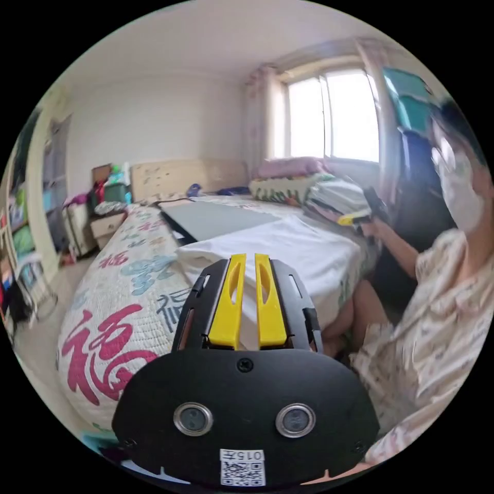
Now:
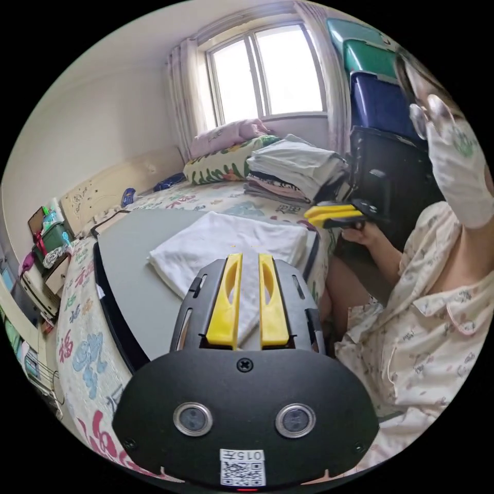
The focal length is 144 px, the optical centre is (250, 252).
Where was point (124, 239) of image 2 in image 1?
[197, 215]
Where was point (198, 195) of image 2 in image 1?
[263, 206]
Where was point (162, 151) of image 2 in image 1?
[233, 163]
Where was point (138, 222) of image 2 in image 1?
[208, 209]
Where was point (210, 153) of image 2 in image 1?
[277, 176]
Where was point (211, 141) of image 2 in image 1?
[280, 167]
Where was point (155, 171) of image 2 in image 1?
[221, 178]
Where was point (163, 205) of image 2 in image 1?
[230, 204]
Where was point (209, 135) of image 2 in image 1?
[279, 161]
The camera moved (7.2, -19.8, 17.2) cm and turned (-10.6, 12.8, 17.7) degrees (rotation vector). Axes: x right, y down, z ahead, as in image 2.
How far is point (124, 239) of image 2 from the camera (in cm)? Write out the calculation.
Same point in image 1: (197, 215)
Lens distortion: too large to triangulate
Estimated depth ≈ 67.1 cm
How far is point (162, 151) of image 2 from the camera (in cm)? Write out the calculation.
Same point in image 1: (233, 163)
Lens distortion: too large to triangulate
Estimated depth ≈ 205.7 cm
